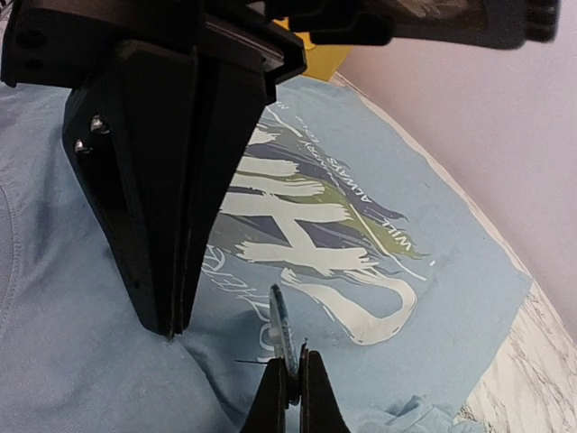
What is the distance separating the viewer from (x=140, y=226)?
0.073 m

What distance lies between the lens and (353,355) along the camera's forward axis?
166 mm

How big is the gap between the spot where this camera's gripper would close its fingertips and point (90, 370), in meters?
0.080

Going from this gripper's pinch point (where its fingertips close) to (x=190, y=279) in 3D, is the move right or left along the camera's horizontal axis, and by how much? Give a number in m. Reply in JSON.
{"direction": "left", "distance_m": 0.027}

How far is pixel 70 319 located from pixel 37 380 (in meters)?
0.033

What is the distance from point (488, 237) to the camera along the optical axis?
1.304 feet

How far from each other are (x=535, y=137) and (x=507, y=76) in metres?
0.124

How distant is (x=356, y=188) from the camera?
1.004 feet

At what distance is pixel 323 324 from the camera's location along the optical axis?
0.498ft

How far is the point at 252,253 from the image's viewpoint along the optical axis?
19.0cm

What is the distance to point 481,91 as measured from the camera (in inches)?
18.37

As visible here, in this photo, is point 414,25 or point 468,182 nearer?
point 414,25

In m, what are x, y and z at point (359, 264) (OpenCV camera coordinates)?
(0.058, 0.037, 0.224)

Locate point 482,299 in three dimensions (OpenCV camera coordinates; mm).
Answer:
(214, 90, 275)

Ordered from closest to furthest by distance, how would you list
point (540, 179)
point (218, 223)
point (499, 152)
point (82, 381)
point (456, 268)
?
point (82, 381) < point (218, 223) < point (456, 268) < point (540, 179) < point (499, 152)

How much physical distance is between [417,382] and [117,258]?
18.9 centimetres

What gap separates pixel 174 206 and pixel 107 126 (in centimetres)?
3.0

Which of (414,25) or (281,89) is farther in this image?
(281,89)

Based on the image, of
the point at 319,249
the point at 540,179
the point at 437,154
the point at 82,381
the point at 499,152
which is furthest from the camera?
the point at 437,154

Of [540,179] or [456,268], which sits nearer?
[456,268]

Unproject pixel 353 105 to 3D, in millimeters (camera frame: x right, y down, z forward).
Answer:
(125, -187, 505)

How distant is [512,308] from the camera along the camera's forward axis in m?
0.292

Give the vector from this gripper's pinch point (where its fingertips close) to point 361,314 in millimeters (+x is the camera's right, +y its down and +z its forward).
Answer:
(45, 6, 75)

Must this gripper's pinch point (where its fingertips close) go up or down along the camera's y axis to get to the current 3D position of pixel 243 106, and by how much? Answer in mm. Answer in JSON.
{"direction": "up", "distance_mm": 82}

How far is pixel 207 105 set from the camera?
7.7cm

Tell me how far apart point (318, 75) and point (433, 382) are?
0.461m

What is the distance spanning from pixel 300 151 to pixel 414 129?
0.402 meters
